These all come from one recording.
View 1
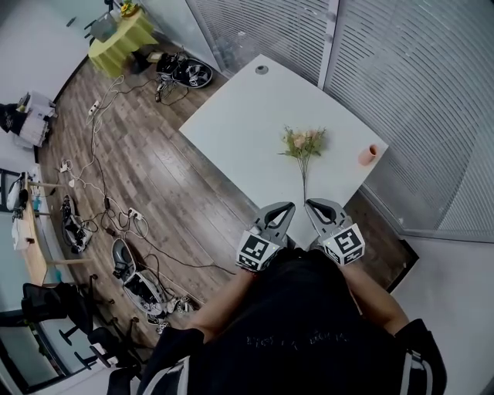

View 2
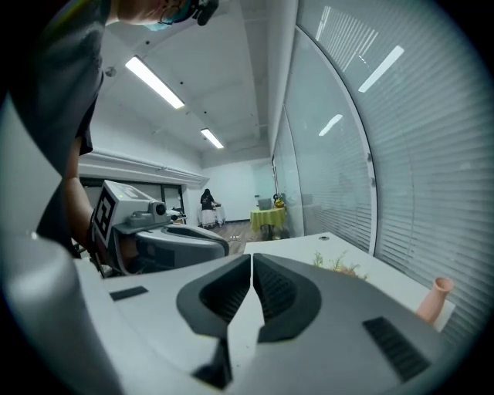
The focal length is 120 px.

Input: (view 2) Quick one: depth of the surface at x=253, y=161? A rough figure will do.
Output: ~4.2 m
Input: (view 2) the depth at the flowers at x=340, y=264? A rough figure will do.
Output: ~0.4 m
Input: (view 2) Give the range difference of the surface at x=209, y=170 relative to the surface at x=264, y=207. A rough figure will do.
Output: ~1.9 m
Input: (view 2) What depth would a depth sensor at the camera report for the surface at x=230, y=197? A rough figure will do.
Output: ~4.3 m
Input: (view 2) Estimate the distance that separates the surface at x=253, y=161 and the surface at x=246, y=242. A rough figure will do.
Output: ~2.9 m
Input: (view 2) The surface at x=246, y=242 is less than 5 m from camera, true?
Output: yes
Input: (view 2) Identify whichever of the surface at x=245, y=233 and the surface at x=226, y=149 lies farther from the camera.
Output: the surface at x=226, y=149
